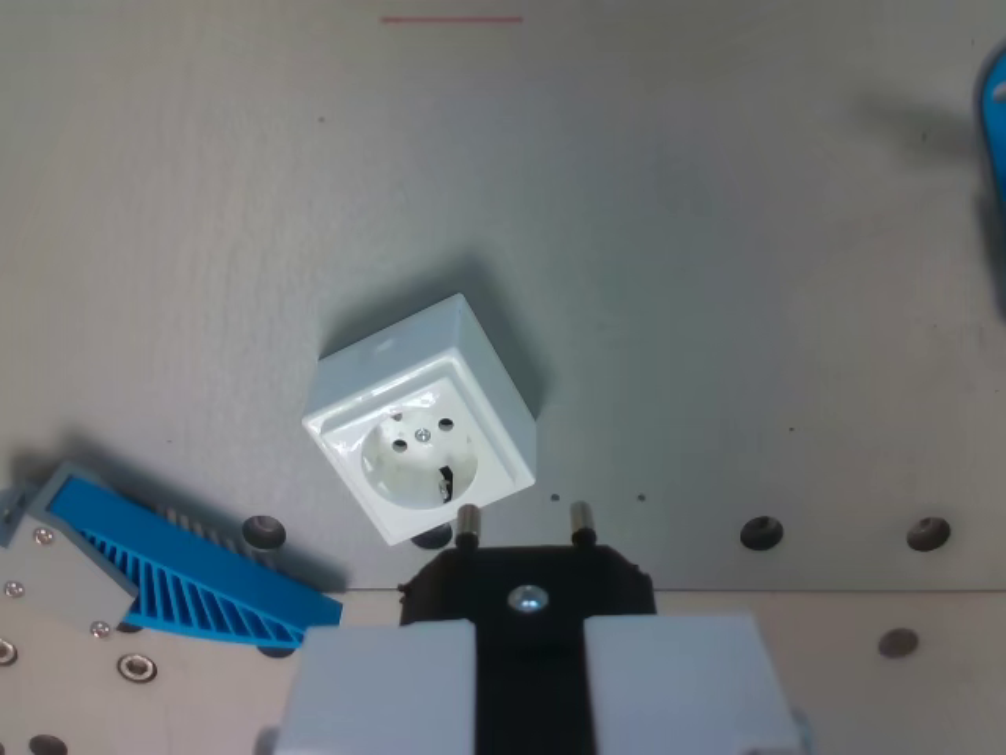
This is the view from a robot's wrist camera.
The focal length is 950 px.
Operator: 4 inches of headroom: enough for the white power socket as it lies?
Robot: yes
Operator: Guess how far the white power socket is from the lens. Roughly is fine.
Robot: 13 inches
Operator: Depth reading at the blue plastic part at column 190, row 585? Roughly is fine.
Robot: 15 inches
